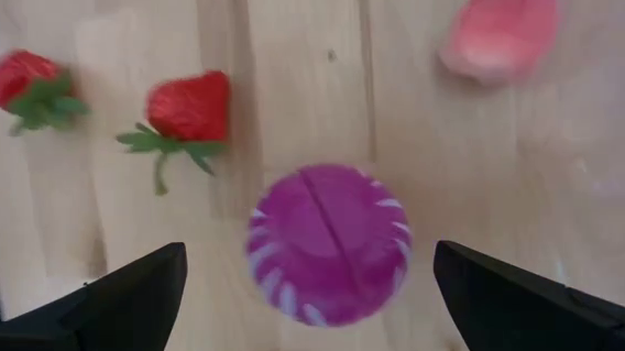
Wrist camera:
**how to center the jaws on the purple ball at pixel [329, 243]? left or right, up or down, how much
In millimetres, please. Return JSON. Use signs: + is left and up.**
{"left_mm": -5, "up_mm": 8}

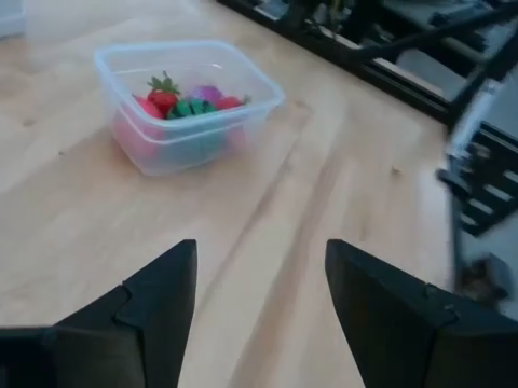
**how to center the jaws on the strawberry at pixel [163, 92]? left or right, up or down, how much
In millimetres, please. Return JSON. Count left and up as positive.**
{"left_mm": 84, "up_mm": 34}

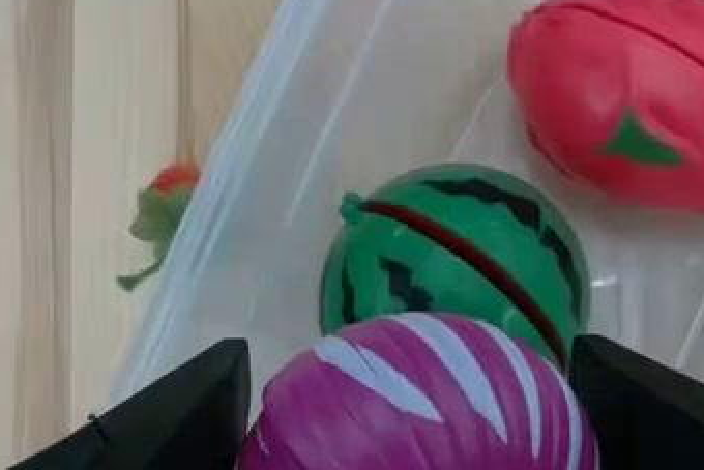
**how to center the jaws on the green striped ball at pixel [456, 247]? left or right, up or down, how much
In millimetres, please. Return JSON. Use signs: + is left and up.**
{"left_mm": -12, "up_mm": 9}

